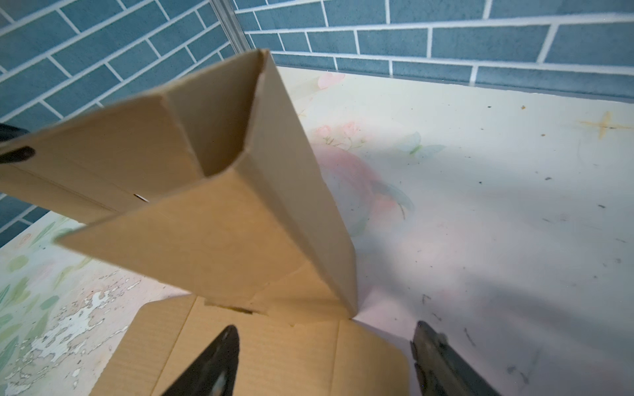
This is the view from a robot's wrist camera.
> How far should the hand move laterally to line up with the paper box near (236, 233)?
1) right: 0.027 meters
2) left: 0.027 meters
2
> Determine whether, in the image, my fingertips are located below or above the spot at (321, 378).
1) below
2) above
2
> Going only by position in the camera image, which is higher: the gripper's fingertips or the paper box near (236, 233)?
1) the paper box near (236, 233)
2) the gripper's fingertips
1
